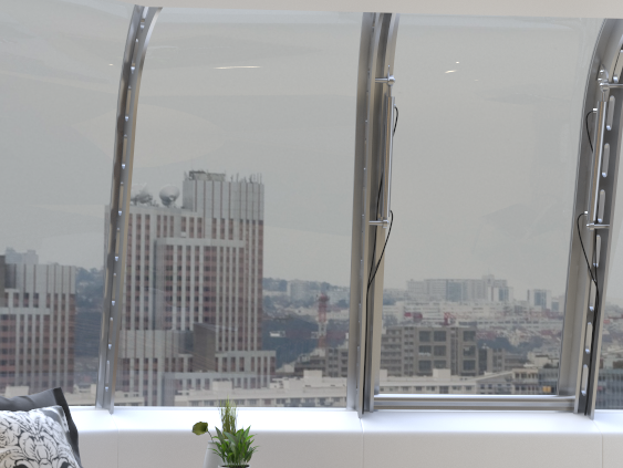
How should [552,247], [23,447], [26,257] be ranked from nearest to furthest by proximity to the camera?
1. [23,447]
2. [26,257]
3. [552,247]

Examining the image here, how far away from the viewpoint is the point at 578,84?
6301 mm

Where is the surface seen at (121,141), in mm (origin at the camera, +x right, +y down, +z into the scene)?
(-1204, -585, 6265)

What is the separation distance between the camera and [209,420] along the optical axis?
6266mm

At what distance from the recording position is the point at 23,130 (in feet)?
19.5

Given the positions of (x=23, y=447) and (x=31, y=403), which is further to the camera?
(x=31, y=403)

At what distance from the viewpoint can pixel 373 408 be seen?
6.51 m

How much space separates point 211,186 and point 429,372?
1939 mm

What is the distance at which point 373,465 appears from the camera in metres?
6.14

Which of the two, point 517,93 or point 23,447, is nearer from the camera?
point 23,447

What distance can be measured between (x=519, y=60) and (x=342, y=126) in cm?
118

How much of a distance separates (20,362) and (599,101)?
398 cm

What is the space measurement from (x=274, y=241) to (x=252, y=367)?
0.88 metres

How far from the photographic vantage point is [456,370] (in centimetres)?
666

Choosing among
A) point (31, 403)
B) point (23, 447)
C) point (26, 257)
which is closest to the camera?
point (23, 447)

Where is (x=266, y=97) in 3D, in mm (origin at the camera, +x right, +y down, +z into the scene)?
(-286, -857, 6271)

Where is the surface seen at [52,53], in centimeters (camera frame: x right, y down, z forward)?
(-153, -106, 589)

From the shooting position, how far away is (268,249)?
646 centimetres

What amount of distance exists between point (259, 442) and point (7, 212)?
6.88ft

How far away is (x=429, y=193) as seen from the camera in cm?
643

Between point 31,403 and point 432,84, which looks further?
point 432,84

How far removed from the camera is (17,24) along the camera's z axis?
5687mm

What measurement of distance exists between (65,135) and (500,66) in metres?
2.74
